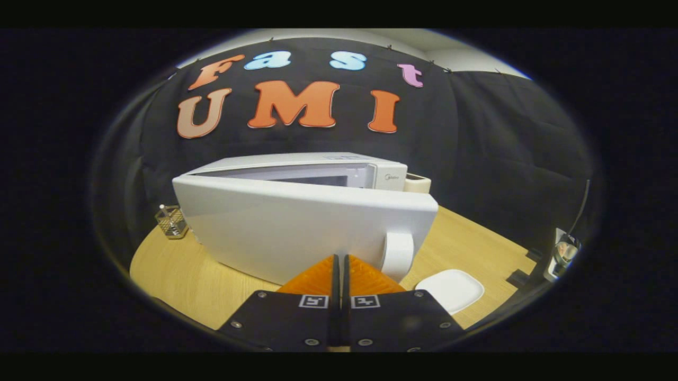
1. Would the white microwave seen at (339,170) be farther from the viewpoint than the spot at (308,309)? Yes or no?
yes
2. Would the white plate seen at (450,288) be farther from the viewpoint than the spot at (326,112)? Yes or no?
no
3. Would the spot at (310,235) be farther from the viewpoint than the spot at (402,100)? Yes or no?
no
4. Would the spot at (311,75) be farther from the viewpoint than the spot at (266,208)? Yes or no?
yes
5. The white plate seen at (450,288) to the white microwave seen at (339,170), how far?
332 mm
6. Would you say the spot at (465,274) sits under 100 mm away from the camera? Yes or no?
no
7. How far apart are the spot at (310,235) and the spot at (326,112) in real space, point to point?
676 mm
